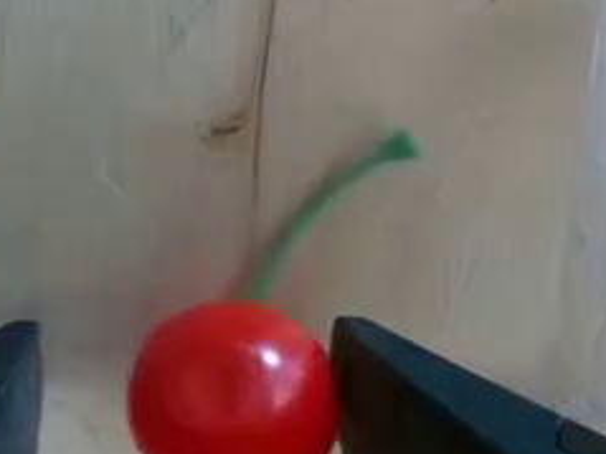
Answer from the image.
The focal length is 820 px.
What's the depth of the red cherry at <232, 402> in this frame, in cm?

9.3 cm

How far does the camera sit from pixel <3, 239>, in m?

0.099 m

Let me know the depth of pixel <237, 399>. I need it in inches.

3.7 in

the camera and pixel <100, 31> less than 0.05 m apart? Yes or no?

no

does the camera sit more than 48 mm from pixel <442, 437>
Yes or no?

yes

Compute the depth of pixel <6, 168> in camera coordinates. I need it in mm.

98 mm

